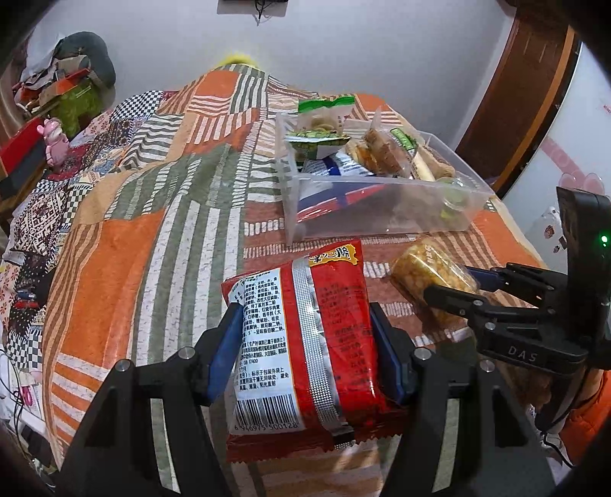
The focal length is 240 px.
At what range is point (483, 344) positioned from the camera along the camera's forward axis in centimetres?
9.6

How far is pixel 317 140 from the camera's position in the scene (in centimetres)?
19.5

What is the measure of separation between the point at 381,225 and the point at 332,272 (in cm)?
13.7

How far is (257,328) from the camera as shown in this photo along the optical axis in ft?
0.334

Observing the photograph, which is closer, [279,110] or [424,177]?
[424,177]

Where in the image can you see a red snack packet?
(305, 344)

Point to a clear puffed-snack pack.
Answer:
(427, 273)

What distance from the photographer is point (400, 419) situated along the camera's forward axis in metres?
0.069

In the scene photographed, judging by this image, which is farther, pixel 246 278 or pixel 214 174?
pixel 214 174

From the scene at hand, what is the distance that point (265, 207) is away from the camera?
26.1 cm

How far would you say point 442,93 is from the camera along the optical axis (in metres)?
1.464

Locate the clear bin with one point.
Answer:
(382, 206)

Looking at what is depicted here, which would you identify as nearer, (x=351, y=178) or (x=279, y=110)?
(x=351, y=178)

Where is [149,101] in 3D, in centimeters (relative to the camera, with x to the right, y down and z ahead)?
(-62.1, -57.8, 63.8)

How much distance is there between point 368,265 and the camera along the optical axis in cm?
20.7

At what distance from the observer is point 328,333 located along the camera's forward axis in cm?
9.4

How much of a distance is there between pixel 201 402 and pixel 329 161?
0.215 m

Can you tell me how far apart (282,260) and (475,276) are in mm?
177

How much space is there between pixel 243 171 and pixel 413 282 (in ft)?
0.817

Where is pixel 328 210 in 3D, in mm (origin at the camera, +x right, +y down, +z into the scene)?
(19, -32, 201)
